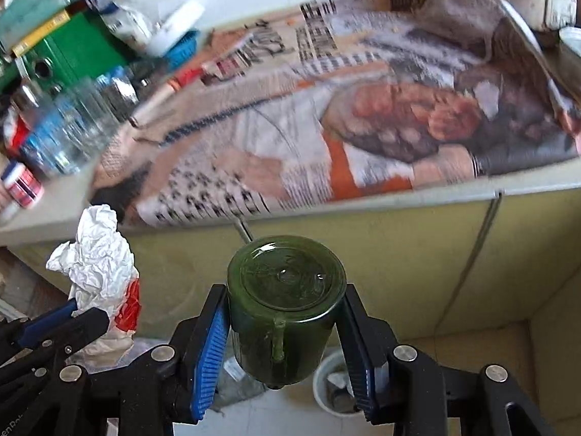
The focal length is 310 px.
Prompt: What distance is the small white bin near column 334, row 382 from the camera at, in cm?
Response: Approximately 70.8 centimeters.

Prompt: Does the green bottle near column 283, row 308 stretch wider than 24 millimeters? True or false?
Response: True.

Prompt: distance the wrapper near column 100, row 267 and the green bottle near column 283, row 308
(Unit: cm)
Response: Approximately 14.5 centimeters.

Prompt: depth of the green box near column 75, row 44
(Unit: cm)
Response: Approximately 45.4 centimeters.

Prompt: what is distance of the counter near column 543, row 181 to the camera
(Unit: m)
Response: Approximately 0.261 meters.

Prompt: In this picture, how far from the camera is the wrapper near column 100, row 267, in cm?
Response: Approximately 18.2 centimeters.

